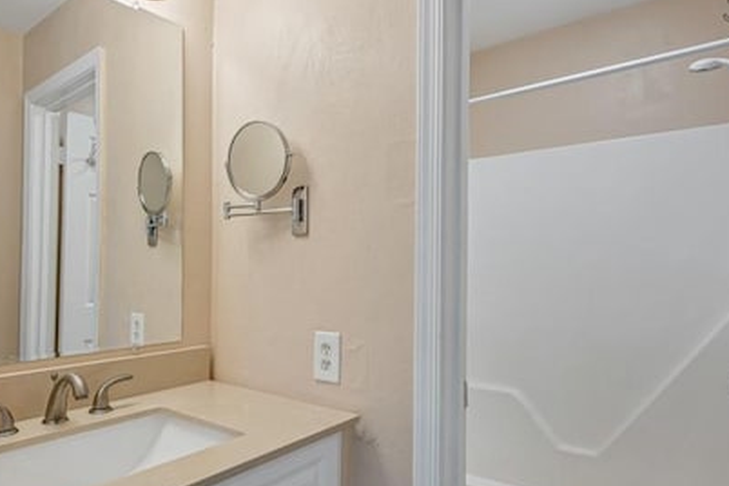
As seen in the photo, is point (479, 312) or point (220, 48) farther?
point (479, 312)

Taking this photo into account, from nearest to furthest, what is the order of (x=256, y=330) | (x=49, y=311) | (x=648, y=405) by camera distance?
(x=49, y=311)
(x=256, y=330)
(x=648, y=405)

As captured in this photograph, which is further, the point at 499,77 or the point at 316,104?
the point at 499,77

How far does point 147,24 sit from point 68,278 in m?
0.72

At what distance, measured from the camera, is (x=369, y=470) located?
3.72ft

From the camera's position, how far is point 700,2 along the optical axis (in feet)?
7.67

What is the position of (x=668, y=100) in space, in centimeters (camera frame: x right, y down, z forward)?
(128, -60, 234)

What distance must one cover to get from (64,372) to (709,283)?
2.29 metres

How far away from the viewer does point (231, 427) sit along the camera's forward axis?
3.31 feet

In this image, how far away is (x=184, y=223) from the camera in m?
1.40

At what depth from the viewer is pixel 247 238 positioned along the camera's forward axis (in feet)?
4.51

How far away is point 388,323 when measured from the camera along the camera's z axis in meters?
1.13

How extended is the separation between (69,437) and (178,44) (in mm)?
1068

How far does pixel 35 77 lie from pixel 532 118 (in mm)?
2224

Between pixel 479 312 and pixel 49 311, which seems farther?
pixel 479 312

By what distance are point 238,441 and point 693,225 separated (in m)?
2.03

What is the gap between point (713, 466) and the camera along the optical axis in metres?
2.03

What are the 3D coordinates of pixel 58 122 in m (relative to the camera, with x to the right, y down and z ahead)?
(-0.72, -0.28, 1.15)

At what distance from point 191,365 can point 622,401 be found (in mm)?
1837

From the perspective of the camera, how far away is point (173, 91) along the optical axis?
141 cm

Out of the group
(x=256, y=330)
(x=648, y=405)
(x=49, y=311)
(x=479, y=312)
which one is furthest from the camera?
(x=479, y=312)

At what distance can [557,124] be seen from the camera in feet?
8.52

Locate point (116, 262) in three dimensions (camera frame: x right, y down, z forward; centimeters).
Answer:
(-65, 5, 127)
